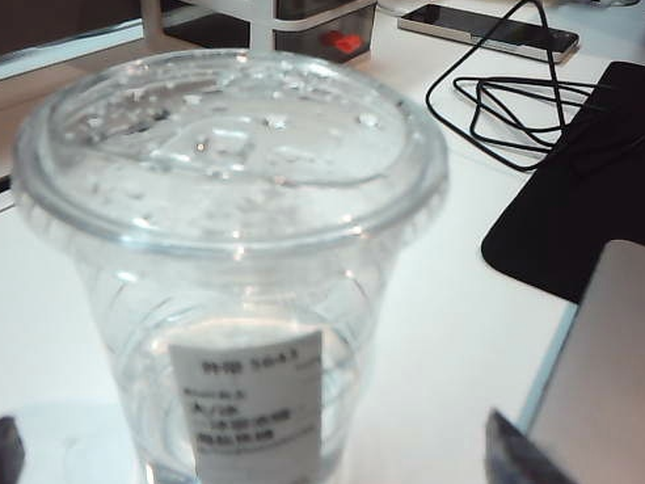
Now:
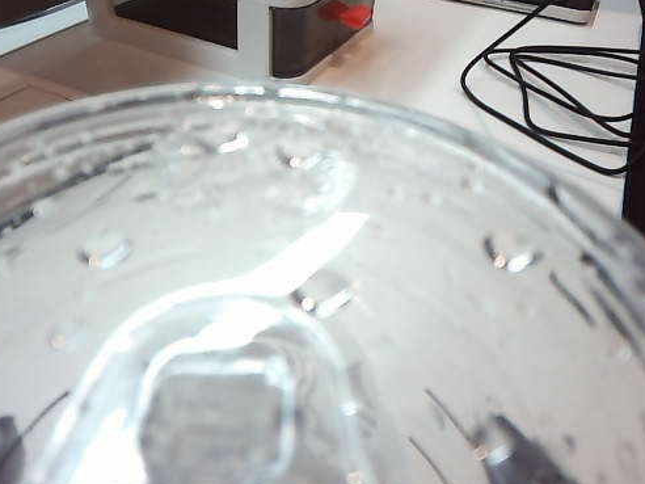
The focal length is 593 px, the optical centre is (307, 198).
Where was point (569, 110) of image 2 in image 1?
[509, 125]
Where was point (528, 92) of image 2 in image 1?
[481, 110]
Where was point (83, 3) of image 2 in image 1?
[140, 24]
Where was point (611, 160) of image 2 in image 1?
[528, 161]
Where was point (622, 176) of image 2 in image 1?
[531, 172]
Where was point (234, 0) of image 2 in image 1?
[247, 24]
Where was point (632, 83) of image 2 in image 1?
[575, 109]
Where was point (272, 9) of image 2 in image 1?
[274, 32]
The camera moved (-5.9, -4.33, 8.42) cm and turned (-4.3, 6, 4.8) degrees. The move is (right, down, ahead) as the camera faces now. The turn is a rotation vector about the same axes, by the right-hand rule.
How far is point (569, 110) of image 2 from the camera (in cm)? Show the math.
In image 1: (509, 125)
Lens distortion: small
With the camera's turn undone = (509, 125) rotated by (4.3, -6, -4.8) degrees = (436, 68)
Disparity in x = 436 - 569 = -133 px
Pixels from centre = 436 - 307 = 129 px
Depth = (focal length * move right - pixels from centre * move ahead) / disparity = (593 * (-5.9) - 129 * 8.42) / (-133) = (-3498.7 - 1086.18) / (-133) = -4584.88 / (-133) = 34.5 cm
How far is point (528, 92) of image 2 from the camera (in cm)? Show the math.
In image 1: (481, 110)
Lens distortion: small
With the camera's turn undone = (481, 110) rotated by (4.3, -6, -4.8) degrees = (408, 55)
Disparity in x = 408 - 528 = -120 px
Pixels from centre = 408 - 307 = 101 px
Depth = (focal length * move right - pixels from centre * move ahead) / disparity = (593 * (-5.9) - 101 * 8.42) / (-120) = (-3498.7 - 850.42) / (-120) = -4349.12 / (-120) = 36.2 cm
